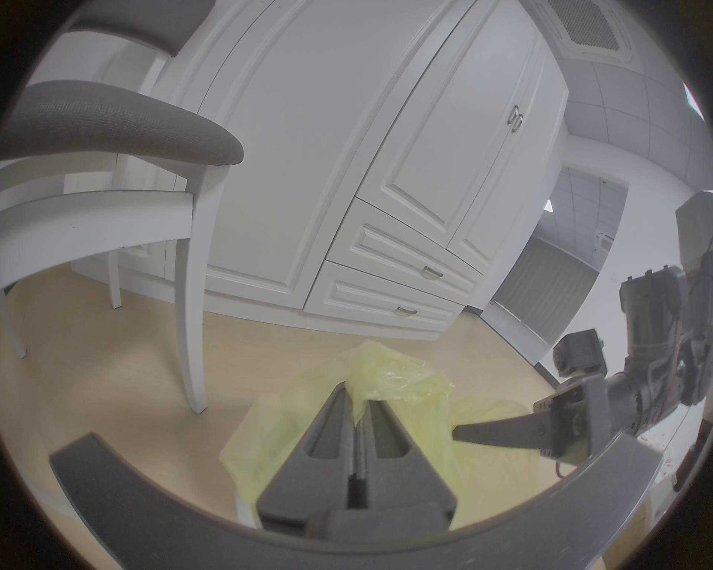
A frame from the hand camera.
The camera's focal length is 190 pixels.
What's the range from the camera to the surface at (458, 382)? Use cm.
75.9 cm

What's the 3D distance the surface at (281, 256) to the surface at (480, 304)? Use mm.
2386 mm

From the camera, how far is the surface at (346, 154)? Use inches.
15.3 in

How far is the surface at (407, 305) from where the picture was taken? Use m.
0.736 m

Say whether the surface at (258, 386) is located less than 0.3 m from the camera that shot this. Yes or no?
no

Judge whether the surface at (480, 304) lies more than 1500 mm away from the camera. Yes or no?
yes

